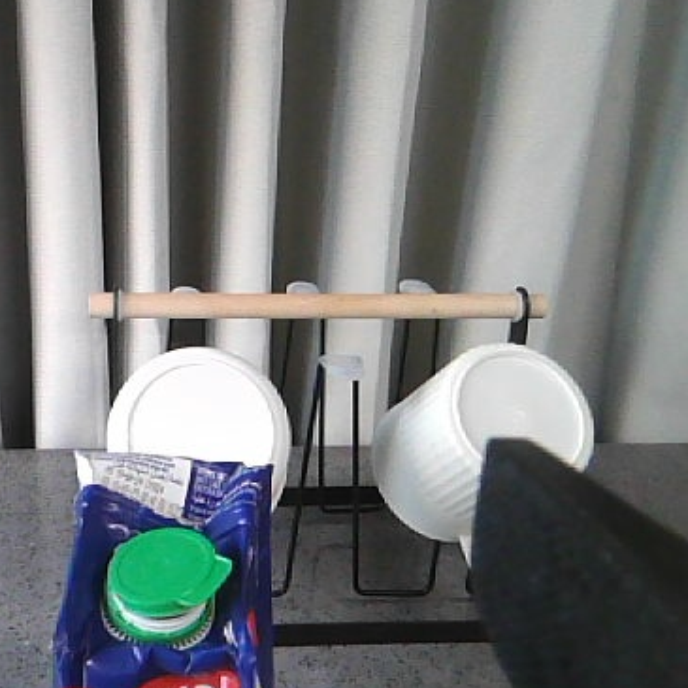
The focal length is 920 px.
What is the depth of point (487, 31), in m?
0.611
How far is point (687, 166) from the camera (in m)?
0.642
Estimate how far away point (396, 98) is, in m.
0.584
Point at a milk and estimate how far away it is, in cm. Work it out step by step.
Pixel: (168, 664)
Opposite edges: (59, 614), (270, 614)
Size in the image = 270 - 59 = 211 px
True size ~ 6.0 cm
Depth = focal length * true size / size in the image = 920 * 6.0 / 211 = 26.2 cm
